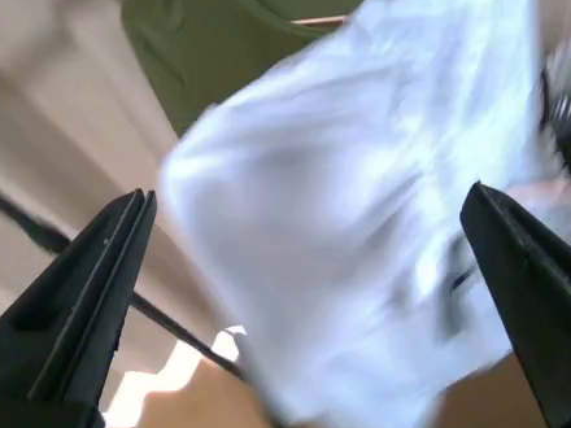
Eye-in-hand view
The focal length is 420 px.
Comparing how far the spot at (92,71) and the spot at (218,13) are from the camera, the farther is the spot at (92,71).
Straight-line distance, the spot at (194,53) to the spot at (161,25): 5.1 cm.
The real-world distance between the spot at (92,71) and the spot at (83,23) is approximately 10.3 cm.
